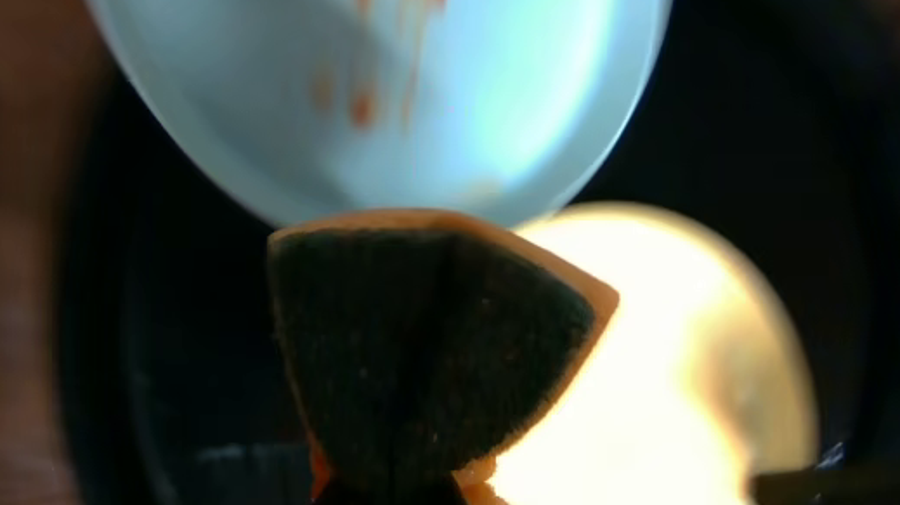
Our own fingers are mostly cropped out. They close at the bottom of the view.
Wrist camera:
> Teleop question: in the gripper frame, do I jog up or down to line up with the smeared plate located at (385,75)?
Up.
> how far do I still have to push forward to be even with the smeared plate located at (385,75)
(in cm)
12.2 centimeters.
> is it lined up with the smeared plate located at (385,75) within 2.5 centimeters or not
No.
